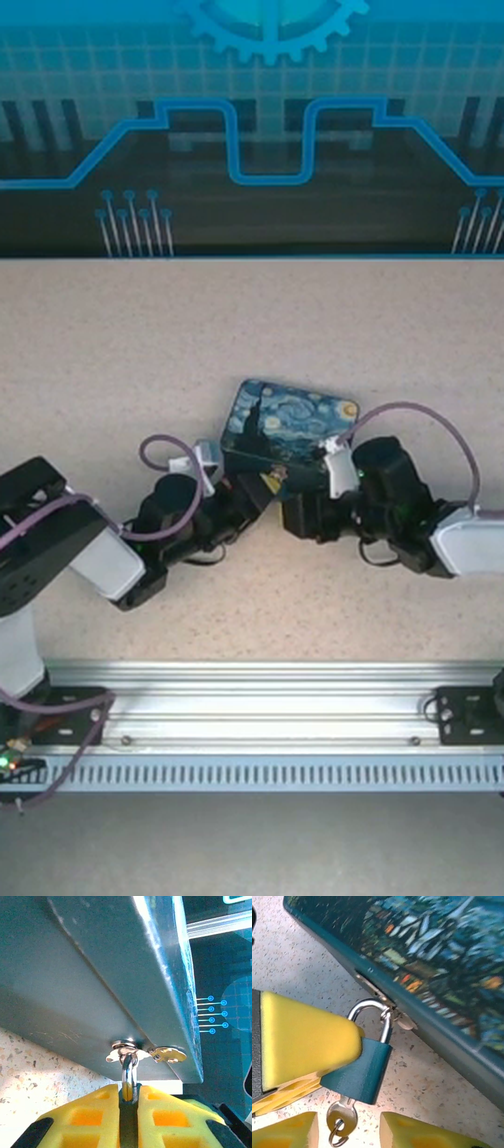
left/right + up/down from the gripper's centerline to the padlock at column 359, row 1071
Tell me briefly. That's 4 millimeters to the right and 23 millimeters up.
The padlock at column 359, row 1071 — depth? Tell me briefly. I'd estimate 87 millimeters.
